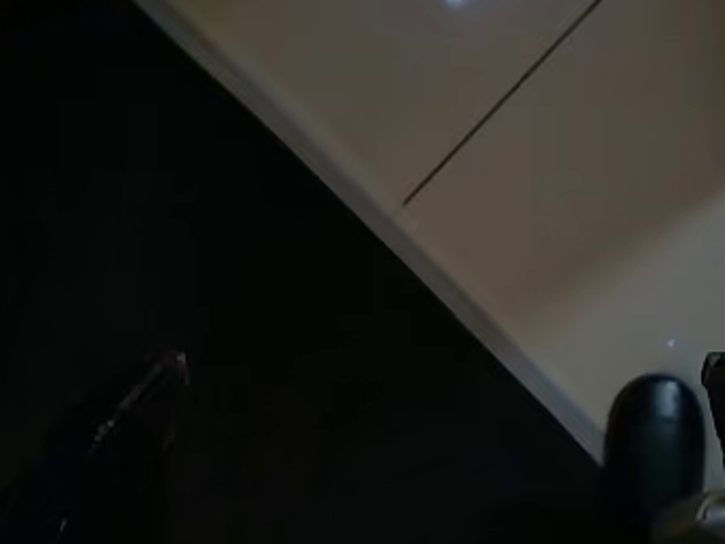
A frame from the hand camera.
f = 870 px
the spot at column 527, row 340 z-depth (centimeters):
64.6
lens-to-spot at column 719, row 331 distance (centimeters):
62.1
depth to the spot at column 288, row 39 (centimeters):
67.6
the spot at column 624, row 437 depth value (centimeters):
61.9
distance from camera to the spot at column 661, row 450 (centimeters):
60.5
